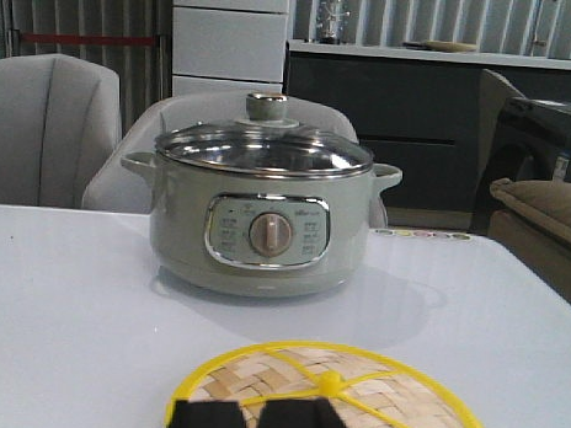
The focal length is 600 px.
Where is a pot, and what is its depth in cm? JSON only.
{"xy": [265, 202], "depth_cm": 56.3}
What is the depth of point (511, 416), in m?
0.472
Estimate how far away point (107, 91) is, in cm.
143.8
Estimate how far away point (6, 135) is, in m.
1.516
